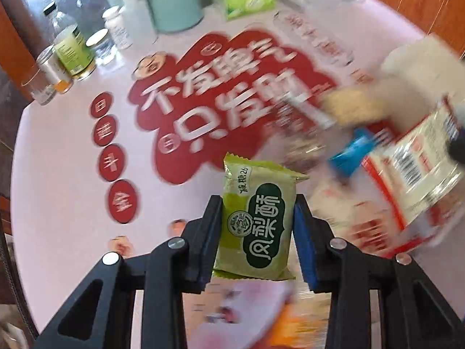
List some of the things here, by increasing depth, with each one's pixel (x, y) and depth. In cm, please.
- blue snack wrapper: [345, 163]; 26.7 cm
- small glass jar: [101, 43]; 36.7 cm

